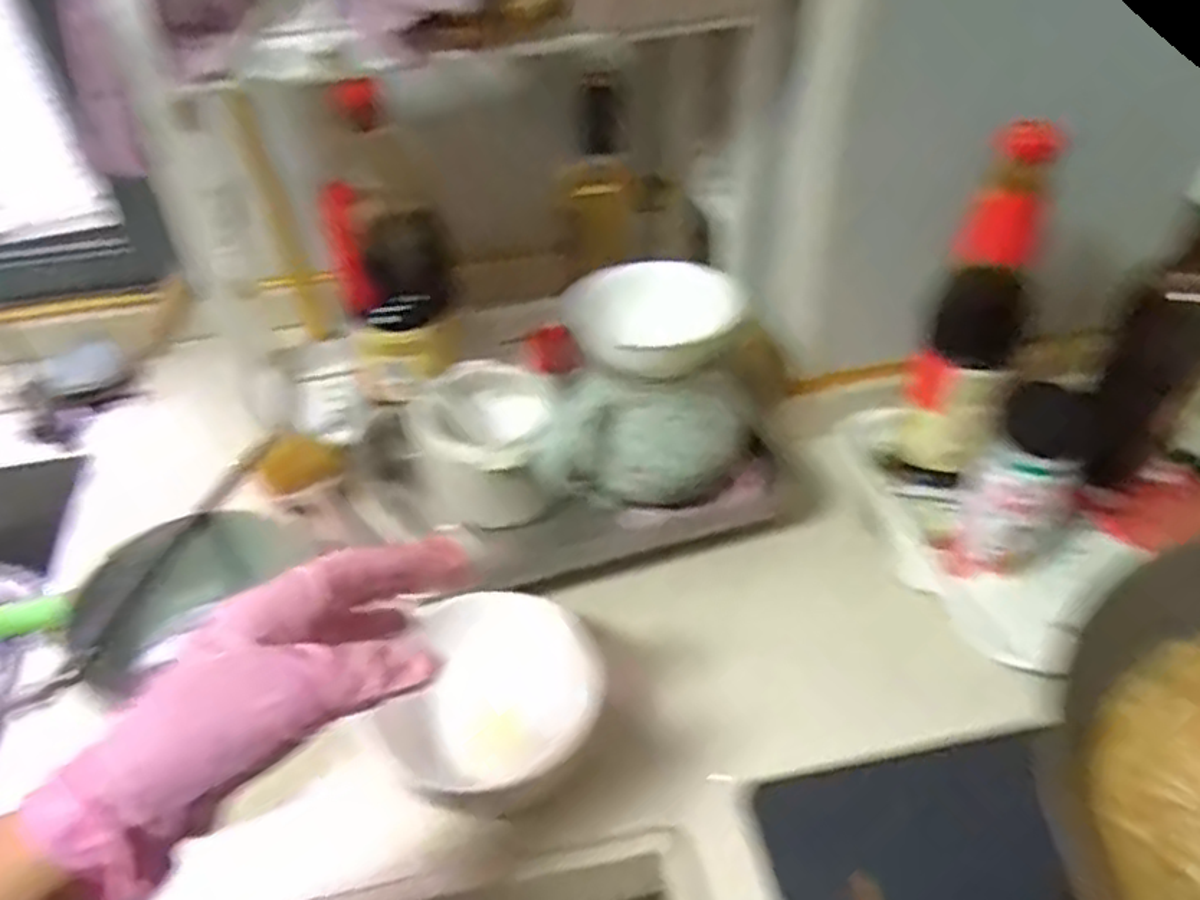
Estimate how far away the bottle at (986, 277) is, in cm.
62.6
